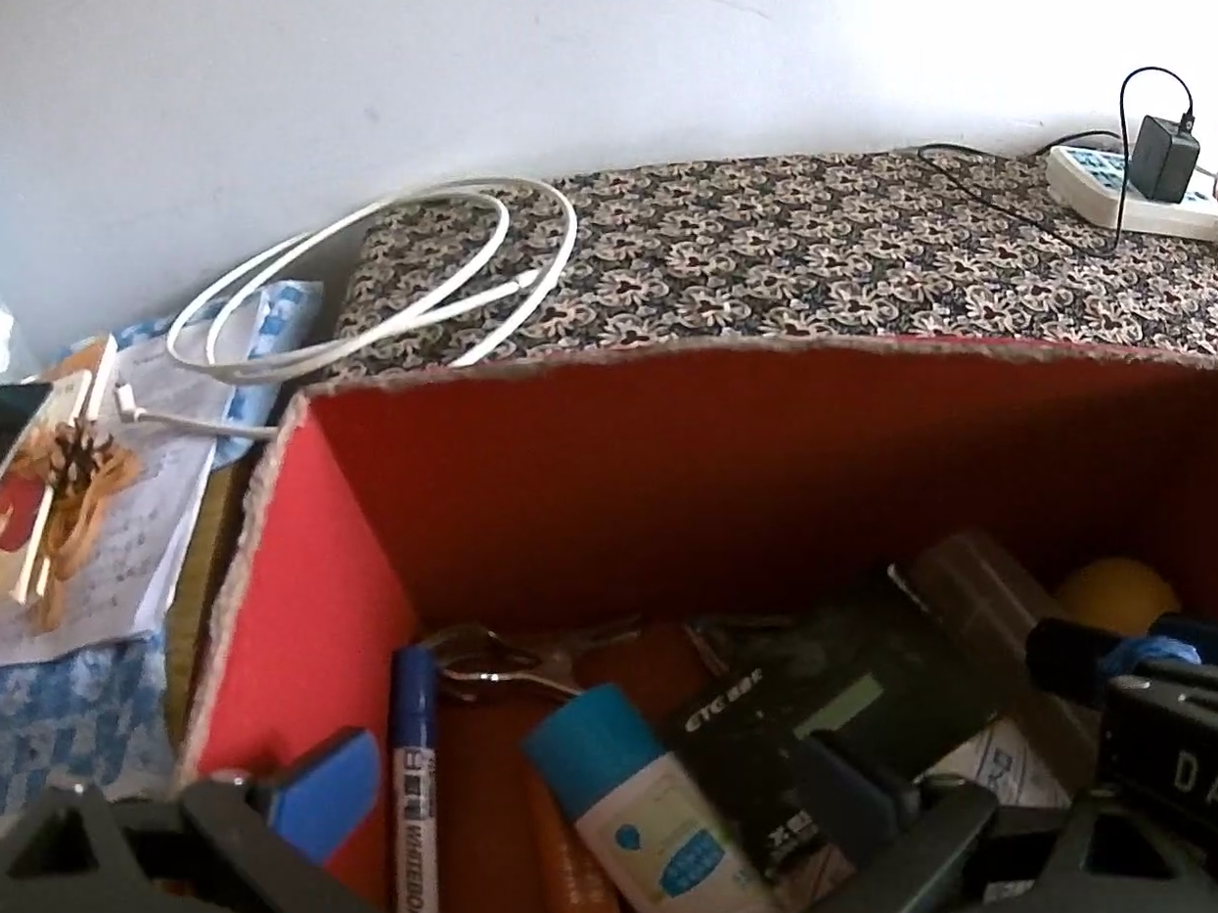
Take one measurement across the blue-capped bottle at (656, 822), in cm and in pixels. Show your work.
Actual span ≈ 3.6 cm
Endpoints: (599, 864), (700, 791)
Span in pixels = √((700 − 599)² + (864 − 791)²) = 125 px
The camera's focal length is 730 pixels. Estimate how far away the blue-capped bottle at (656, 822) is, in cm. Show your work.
Distance from the camera = focal length × actual span ÷ span in pixels = 730 × 3.6 ÷ 125 = 21.0 cm
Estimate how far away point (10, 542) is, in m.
0.318
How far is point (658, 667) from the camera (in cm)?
24.5
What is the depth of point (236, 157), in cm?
44.6
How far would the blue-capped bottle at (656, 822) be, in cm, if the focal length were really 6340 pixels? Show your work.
Distance from the camera = focal length × actual span ÷ span in pixels = 6340 × 3.6 ÷ 125 = 182.6 cm
